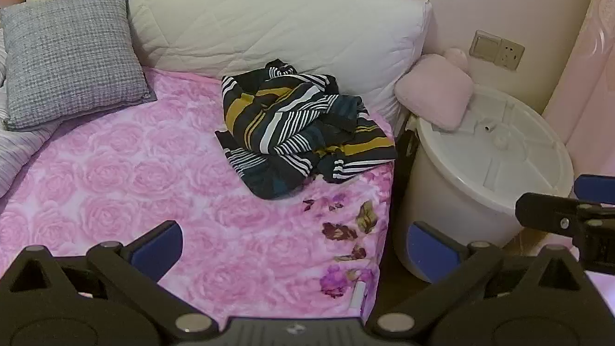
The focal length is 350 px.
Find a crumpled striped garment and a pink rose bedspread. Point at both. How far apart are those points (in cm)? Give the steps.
Crumpled striped garment: at (301, 124), depth: about 72.6 cm
Pink rose bedspread: at (129, 169), depth: about 73.1 cm
Offset in the image plane: about 40.3 cm
Depth offset = 73.1 - 72.6 = 0.5 cm
Total distance = sqrt(offset in the image plane^2 + depth offset^2) = sqrt(40.3^2 + 0.5^2) = 40.3 cm
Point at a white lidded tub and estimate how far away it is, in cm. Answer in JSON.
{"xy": [490, 160], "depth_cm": 78.1}
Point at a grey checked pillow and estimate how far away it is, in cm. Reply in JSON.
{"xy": [68, 54], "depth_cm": 79.0}
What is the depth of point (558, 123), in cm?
82.6
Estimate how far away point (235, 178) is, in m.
0.72
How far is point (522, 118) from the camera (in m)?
0.89
